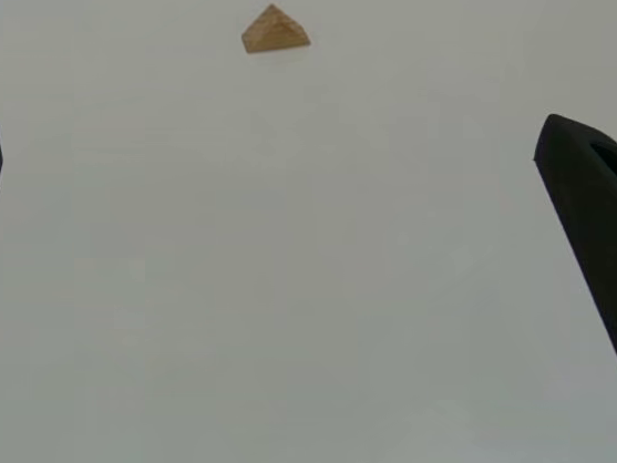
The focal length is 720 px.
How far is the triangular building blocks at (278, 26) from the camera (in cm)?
53.3
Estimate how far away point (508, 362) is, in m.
0.325
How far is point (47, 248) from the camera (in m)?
0.389
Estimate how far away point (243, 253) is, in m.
0.382
